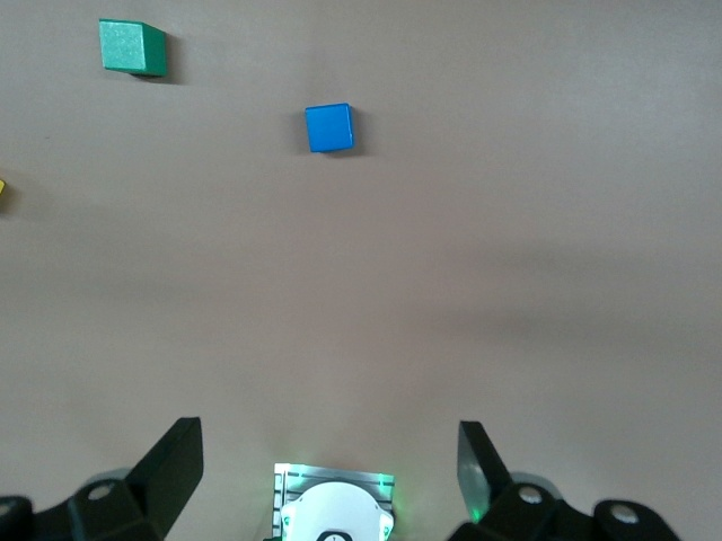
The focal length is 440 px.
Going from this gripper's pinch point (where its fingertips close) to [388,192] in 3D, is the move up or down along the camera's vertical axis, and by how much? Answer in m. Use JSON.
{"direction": "up", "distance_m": 0.163}

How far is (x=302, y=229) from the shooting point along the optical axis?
0.583 metres

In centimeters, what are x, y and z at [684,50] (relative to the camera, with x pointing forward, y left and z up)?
(50.1, -37.0, 25.7)

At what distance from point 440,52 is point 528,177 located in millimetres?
187

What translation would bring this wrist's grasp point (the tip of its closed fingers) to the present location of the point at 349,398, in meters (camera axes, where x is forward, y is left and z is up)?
(0.502, 0.012, -0.133)

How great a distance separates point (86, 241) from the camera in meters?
0.599

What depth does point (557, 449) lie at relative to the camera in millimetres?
683

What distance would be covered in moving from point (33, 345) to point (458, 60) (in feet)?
2.376

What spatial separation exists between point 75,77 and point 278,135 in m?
0.257

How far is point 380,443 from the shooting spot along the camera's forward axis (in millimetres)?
691

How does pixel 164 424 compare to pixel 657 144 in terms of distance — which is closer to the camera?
pixel 657 144

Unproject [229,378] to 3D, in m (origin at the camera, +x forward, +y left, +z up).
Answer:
(0.661, 0.204, -0.161)

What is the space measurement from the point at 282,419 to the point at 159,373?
20.0 centimetres

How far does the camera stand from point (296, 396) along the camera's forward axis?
2.188ft

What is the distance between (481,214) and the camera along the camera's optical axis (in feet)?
1.867

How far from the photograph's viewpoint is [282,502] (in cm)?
73.9

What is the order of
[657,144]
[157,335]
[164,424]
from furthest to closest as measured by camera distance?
[164,424]
[157,335]
[657,144]

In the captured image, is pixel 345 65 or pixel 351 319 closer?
pixel 345 65

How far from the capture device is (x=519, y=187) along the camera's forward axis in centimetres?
55.7

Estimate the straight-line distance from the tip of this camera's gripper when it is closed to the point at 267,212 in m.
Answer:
0.452

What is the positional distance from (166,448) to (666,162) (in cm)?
63.0

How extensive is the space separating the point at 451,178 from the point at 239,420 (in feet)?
1.597

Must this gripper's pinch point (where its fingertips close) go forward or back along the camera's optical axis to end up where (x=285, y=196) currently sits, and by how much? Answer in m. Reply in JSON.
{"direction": "forward", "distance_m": 0.406}

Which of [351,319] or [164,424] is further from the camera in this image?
[164,424]

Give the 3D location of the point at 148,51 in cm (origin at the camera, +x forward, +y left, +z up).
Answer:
(47.9, 23.9, 24.5)

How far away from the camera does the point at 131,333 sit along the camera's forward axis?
0.641 metres

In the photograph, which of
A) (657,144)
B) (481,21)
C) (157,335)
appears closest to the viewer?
(481,21)
